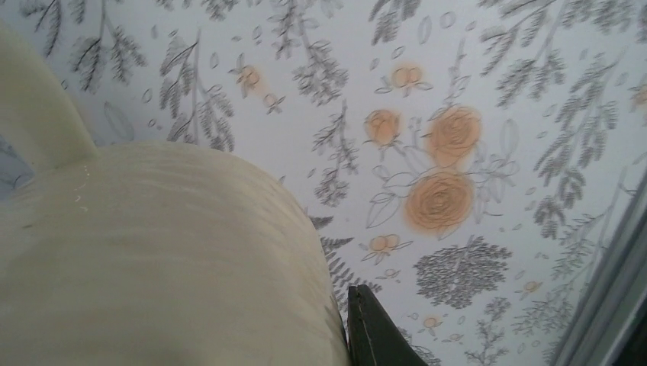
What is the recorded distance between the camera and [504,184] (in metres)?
0.189

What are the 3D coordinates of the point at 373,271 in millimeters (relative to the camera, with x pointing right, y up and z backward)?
(31, -57, -210)

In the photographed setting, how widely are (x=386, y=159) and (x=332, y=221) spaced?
4.7cm

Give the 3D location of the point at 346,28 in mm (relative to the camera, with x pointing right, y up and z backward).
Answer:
(10, 70, -150)

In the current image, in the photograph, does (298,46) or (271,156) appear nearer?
(298,46)

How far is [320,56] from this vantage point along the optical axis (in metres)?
0.154

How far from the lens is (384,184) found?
0.184 metres

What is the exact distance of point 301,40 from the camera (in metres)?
0.150

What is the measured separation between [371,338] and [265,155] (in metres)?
0.126

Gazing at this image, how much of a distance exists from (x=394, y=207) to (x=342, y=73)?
0.081 metres

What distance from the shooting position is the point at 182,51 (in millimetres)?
149

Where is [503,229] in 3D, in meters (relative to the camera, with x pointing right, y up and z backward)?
(0.111, -0.030, -0.203)

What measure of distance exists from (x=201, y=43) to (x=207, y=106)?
0.028 meters

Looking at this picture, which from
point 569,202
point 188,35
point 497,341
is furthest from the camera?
point 497,341

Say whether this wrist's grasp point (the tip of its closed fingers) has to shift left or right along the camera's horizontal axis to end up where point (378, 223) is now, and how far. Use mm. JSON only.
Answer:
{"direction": "right", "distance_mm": 30}

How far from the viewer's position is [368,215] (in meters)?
0.192

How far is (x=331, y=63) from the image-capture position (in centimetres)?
15.6

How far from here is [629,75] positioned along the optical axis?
0.545ft

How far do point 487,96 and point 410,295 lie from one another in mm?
134

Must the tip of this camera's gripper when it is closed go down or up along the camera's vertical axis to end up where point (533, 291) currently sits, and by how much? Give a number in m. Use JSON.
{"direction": "down", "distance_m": 0.041}

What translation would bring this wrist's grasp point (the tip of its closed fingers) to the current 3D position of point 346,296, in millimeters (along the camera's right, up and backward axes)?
(13, -40, -121)

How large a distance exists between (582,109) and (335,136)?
0.132 meters

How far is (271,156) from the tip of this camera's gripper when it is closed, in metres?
0.096

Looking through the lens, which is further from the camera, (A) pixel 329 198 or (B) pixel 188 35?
(A) pixel 329 198

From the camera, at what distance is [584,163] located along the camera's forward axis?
0.611 feet

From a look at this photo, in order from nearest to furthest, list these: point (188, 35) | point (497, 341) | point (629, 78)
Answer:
point (188, 35) → point (629, 78) → point (497, 341)
